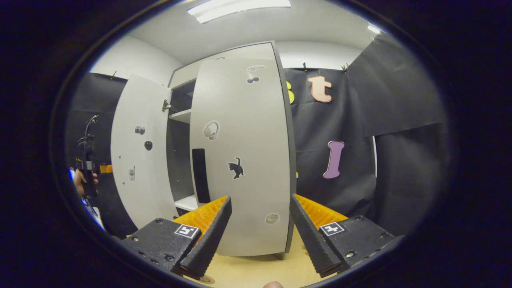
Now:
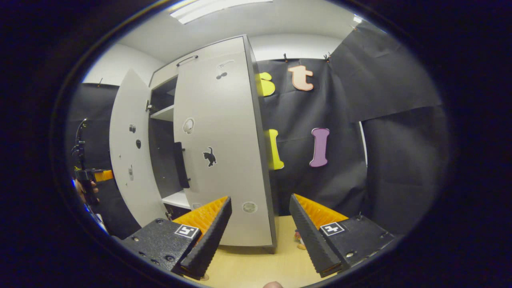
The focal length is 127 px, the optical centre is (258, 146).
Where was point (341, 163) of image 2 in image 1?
[352, 176]
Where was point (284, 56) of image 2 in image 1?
[303, 65]
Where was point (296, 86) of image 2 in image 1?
[315, 97]
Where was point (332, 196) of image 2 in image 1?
[341, 207]
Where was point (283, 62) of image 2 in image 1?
[303, 71]
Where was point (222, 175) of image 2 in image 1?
[248, 185]
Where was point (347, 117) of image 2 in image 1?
[362, 131]
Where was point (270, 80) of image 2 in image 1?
[290, 89]
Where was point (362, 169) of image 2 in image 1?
[371, 182]
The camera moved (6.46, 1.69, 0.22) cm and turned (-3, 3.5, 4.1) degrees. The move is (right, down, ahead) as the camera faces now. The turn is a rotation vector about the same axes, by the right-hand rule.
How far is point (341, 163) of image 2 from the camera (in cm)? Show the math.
In image 1: (352, 176)
Lens distortion: too large to triangulate
Depth by eye ~ 76.2 cm
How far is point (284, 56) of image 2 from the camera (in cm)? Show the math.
In image 1: (303, 65)
Lens distortion: too large to triangulate
Depth by eye ~ 85.7 cm
